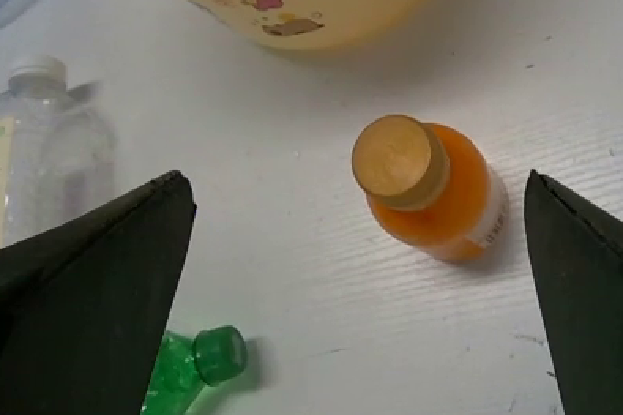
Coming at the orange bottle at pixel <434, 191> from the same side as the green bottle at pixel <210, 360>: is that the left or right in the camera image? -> left
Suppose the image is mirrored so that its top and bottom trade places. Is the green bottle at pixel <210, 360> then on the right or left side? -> left
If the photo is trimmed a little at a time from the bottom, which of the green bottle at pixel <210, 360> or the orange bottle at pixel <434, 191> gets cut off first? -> the green bottle
